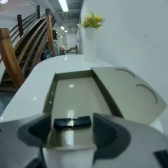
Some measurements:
Estimate the distance between the camera and the slim black makeup tube located at [72, 122].
Answer: 11.3 cm
camera to the open beige box located at [73, 88] distance pls
Answer: 21.4 cm
Are the camera and the spot at [101, 104] separated by more than 8 cm? Yes or no?
Answer: yes
